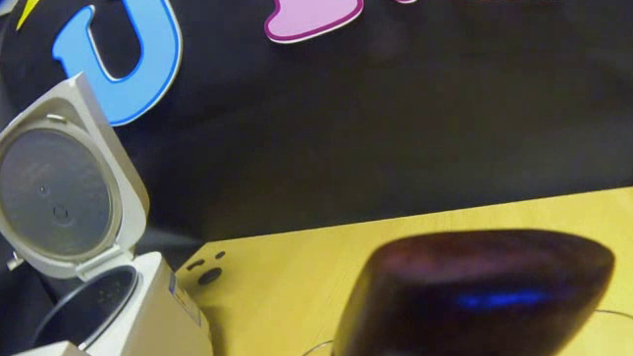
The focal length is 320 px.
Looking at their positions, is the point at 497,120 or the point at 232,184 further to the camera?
the point at 232,184

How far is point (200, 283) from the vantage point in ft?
1.785

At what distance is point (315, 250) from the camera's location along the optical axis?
503 millimetres

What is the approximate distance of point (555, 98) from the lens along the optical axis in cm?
29.9

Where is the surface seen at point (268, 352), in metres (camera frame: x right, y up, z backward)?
(-0.067, -0.233, -0.322)

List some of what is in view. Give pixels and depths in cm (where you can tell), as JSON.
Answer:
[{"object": "dark wooden spoon", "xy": [453, 335]}, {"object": "yellow wooden worktop", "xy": [483, 218], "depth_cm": 41.4}]

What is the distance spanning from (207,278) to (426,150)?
468 millimetres

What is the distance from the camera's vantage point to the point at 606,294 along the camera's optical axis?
0.190 meters

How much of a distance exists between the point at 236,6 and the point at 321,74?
0.148 meters

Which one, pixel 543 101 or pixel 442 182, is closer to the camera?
pixel 543 101

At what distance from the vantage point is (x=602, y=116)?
0.286 metres

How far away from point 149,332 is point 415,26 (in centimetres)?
41.5

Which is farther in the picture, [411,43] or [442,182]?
[442,182]

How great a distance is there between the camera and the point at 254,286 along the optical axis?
473mm

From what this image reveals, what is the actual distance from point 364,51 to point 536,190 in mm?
329

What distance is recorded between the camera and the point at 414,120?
0.373 m

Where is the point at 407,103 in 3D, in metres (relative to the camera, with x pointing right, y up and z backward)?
(0.106, 0.105, -0.361)

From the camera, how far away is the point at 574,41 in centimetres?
24.7
